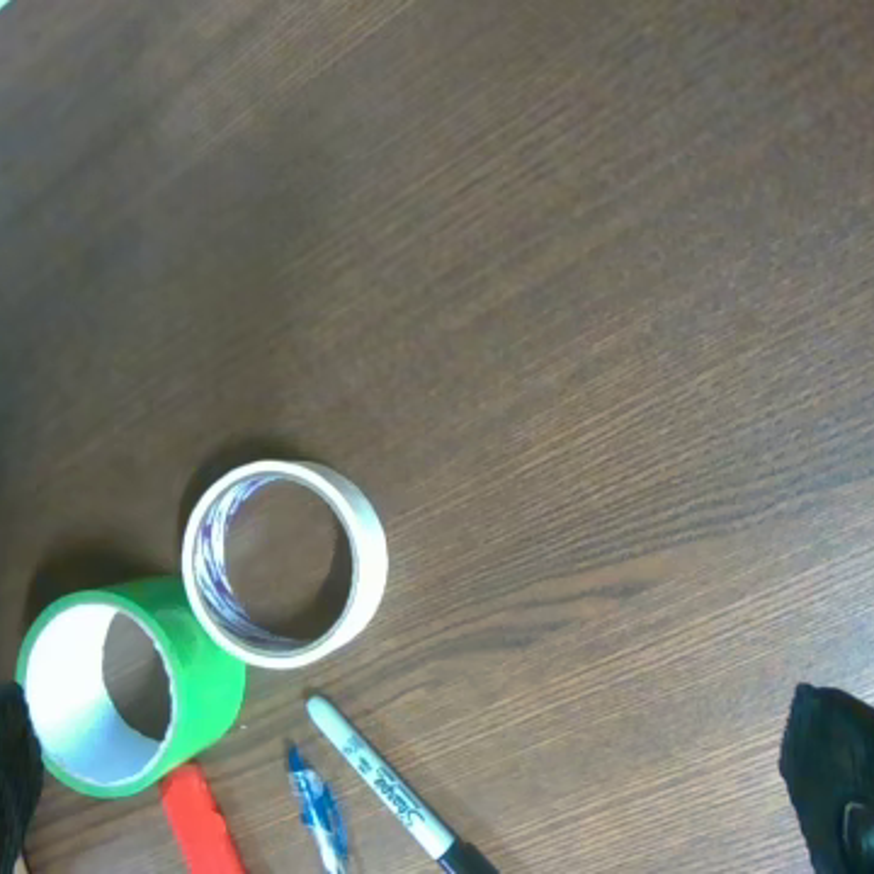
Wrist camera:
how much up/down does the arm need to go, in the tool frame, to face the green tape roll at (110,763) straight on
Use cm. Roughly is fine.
Down by 21 cm.
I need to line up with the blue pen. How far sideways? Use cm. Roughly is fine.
Left by 5 cm.
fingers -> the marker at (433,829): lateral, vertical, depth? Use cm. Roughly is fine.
Right by 1 cm, then down by 22 cm, then forward by 16 cm.
